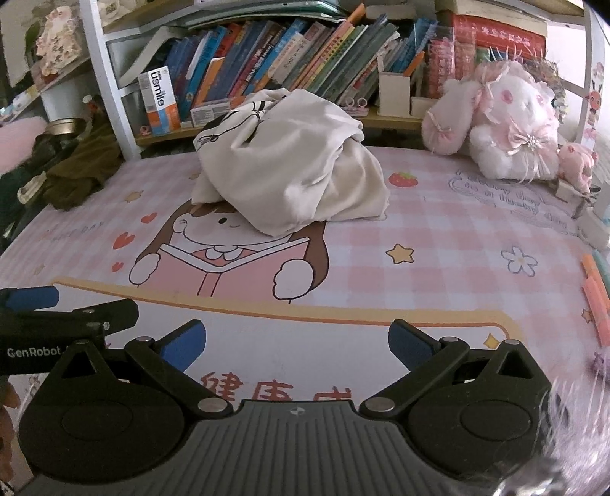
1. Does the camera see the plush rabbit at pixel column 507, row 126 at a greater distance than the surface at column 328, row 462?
yes
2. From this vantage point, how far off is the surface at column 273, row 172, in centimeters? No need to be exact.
roughly 24 centimeters
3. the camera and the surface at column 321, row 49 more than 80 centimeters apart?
no
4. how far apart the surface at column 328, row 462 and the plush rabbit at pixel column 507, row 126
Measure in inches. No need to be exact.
roughly 16 inches
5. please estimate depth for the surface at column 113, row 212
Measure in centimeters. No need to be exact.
roughly 37 centimeters
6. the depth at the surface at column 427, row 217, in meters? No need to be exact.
roughly 0.27 meters
